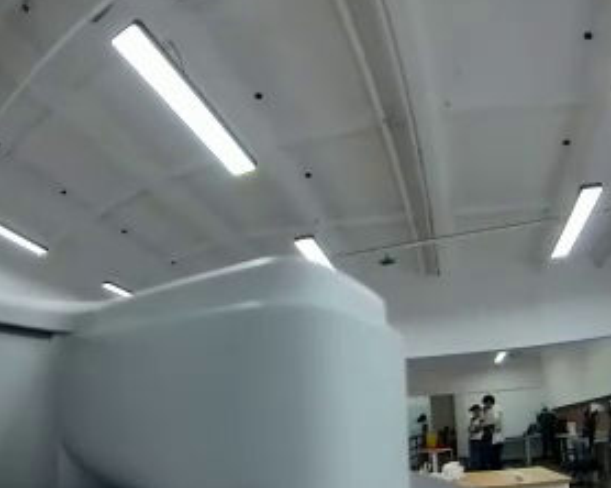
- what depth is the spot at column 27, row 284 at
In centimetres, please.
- Approximately 414.1 cm.
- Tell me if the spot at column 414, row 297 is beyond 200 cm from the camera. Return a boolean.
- true
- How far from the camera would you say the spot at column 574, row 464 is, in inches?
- Estimated at 118.2 in.
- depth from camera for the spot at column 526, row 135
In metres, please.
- That's 2.398 m.
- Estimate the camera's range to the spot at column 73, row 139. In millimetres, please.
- Approximately 2919 mm.
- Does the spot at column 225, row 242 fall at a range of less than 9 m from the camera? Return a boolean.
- true
